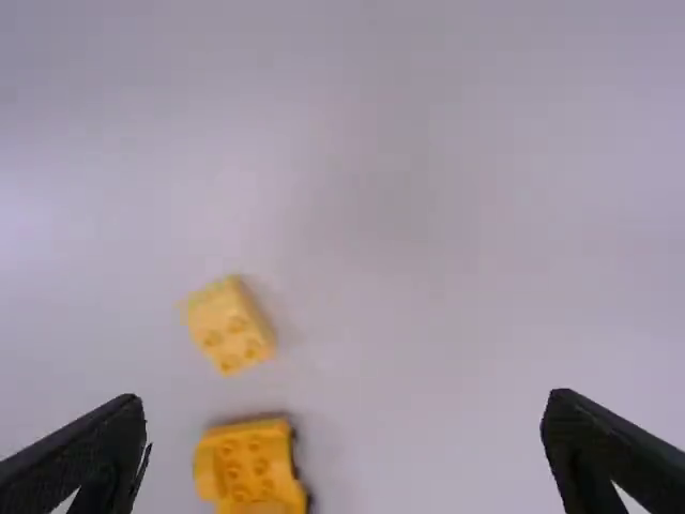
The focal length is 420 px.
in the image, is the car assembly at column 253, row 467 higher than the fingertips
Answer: No.
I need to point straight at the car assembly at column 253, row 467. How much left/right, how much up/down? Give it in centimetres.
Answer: Jog 5.4 cm to the left and 13.9 cm down.
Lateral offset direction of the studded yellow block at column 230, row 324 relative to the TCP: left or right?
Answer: Left, judging by the image.
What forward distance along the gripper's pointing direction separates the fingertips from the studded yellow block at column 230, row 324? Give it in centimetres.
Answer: About 11.8 cm along the axis.
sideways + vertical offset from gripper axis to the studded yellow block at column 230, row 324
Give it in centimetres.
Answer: The sideways and vertical offset from the gripper's axis to the studded yellow block at column 230, row 324 is 6.2 cm to the left and 5.6 cm down.
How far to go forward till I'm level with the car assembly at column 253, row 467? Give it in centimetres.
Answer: Roughly 9.5 cm.
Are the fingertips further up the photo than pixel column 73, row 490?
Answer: Yes.
